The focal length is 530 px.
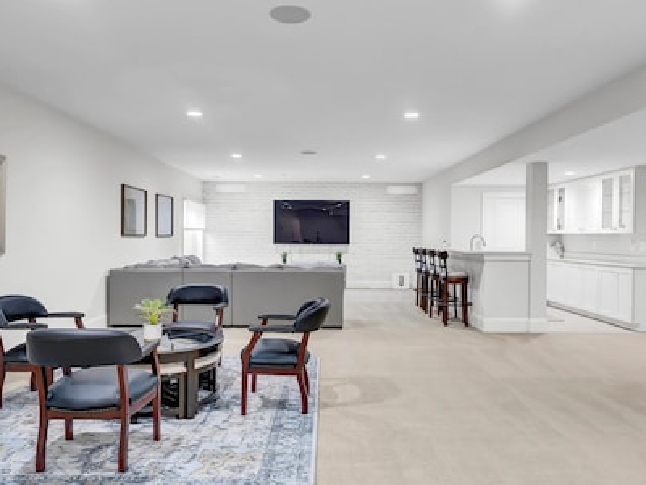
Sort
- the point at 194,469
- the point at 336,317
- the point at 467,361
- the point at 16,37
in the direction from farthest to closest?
the point at 336,317 → the point at 467,361 → the point at 16,37 → the point at 194,469

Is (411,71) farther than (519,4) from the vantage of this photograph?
Yes

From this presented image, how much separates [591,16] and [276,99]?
272 centimetres

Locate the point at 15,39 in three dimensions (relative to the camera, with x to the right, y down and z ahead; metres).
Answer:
(-2.00, -1.32, 3.41)

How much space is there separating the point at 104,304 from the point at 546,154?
5.60 meters

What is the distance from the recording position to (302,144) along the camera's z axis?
7.24 metres

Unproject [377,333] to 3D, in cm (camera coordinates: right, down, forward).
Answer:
(66, 111, 657)

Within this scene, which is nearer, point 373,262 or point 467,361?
point 467,361

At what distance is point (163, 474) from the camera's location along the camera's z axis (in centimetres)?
269

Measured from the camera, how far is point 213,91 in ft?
15.1

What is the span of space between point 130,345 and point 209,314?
14.2ft

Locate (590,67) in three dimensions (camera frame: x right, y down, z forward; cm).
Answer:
(196, -129, 387)

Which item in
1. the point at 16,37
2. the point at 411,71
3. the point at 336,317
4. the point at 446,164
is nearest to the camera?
the point at 16,37

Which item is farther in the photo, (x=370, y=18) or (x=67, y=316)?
(x=67, y=316)

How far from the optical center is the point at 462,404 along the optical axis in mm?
3873

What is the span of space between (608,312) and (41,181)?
727 centimetres

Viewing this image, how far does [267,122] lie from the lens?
587 centimetres

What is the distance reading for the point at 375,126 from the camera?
604cm

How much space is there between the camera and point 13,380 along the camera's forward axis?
4323 millimetres

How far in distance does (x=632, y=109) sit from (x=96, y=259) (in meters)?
5.74

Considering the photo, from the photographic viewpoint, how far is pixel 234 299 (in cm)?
682

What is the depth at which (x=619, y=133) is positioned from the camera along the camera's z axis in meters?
4.78

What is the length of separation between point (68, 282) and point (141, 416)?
2806 millimetres
